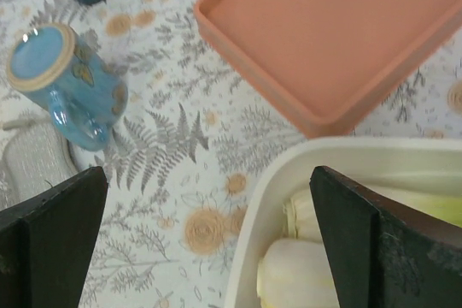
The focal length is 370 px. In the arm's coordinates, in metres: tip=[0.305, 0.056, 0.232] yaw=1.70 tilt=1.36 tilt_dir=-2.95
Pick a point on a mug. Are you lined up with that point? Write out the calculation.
Mug: pixel (59, 74)
Spot straight below the gripper: (273, 241)
Offset right in the image ≈ -0.185 m
Offset up in the image ≈ 0.159 m
Image right, in the arm's axes = (cos(yaw), sin(yaw)) = (cos(1.70), sin(1.70)) = (-0.129, 0.992)
Image up, in the arm's axes = (-sin(yaw), cos(yaw)) = (-0.992, -0.129)
Move = offset right × image right + offset up × image up = -0.185 × (-0.129, 0.992) + 0.159 × (-0.992, -0.129) = (-0.134, -0.204) m
Target = tip + move = (0.305, 0.056) + (-0.134, -0.204) = (0.171, -0.148) m
Length of the move = √((-0.134)² + (-0.204)²) = 0.244 m
Lined up (within 0.02 m)? 0.244 ≥ 0.02, so no
